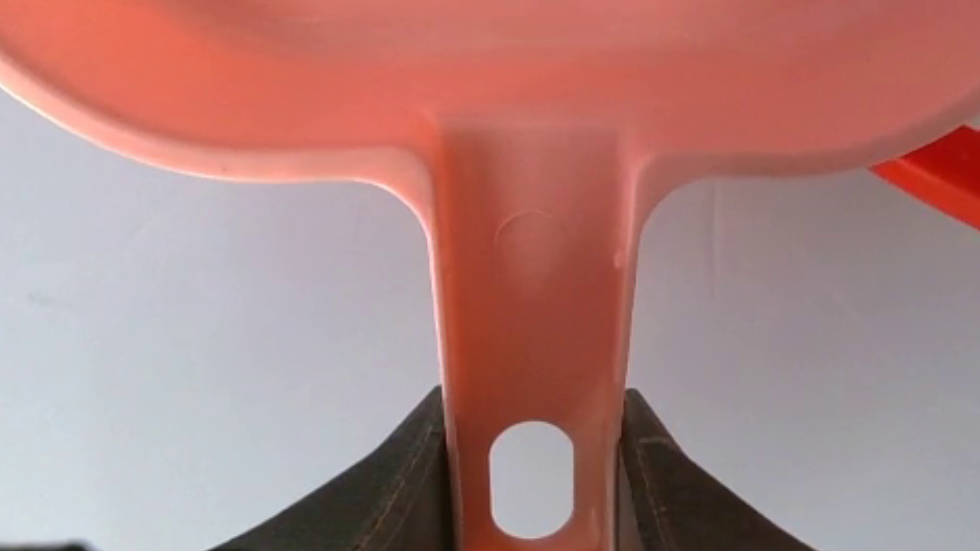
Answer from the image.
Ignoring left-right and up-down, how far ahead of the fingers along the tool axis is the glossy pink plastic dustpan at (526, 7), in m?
Roughly 0.022 meters.
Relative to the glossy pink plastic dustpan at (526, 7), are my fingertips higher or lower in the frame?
Lower.
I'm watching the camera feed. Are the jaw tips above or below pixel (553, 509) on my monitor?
Above.
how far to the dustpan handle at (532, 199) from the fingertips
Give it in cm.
roughly 5.9 centimeters
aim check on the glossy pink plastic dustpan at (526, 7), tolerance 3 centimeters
No.
